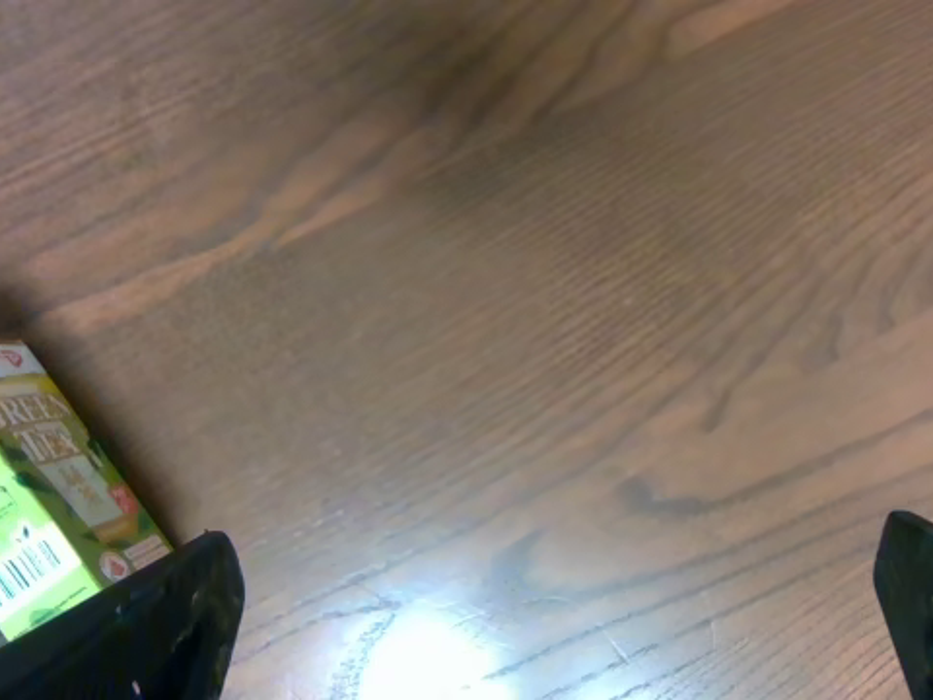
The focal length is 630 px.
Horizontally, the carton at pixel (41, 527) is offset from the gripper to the left.
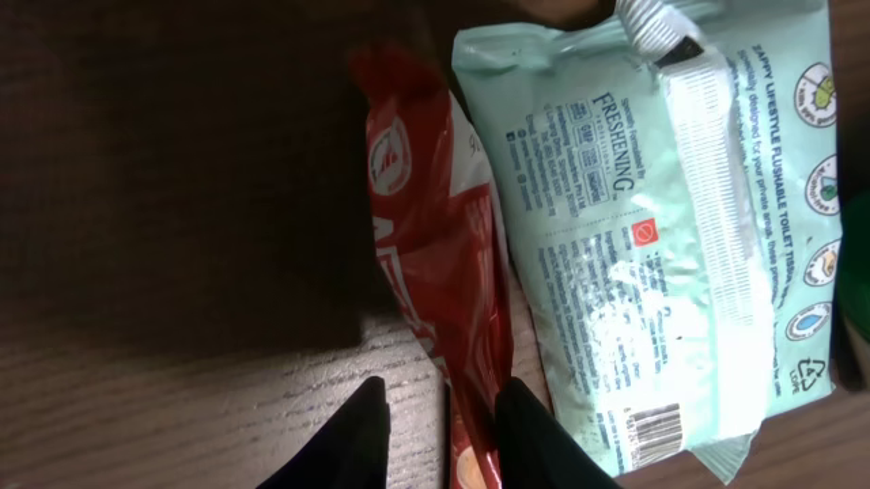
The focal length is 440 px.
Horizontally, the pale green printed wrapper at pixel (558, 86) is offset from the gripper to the right.
